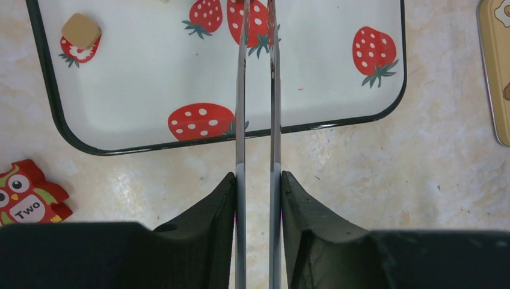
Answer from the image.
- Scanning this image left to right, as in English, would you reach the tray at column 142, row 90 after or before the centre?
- Before.
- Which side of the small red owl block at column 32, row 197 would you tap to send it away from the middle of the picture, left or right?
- Right.
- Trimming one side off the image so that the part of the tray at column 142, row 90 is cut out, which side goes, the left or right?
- Left.
